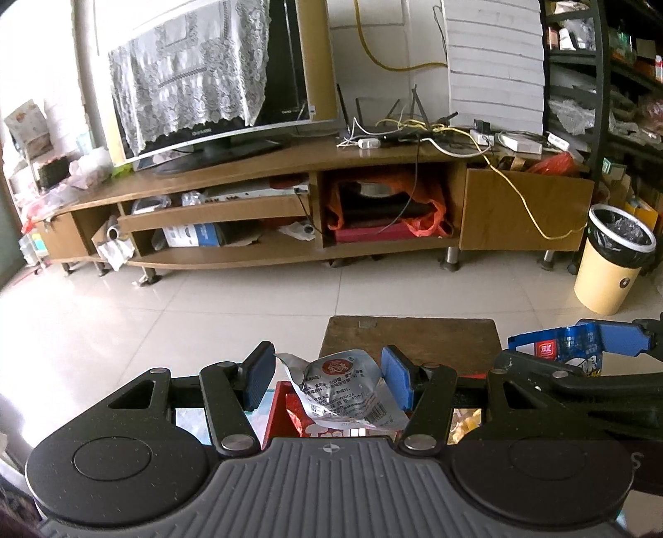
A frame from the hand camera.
> Is distance camera to the surface at (x=383, y=454) smaller than 5 inches? Write 1 for yes and 0 for no.
1
> Is distance camera to the surface at (x=385, y=169) smaller than 20 inches? Write 1 for yes and 0 for no.
0
> Is distance camera to the surface at (x=535, y=75) smaller than 10 inches? Write 1 for yes and 0 for no.
0
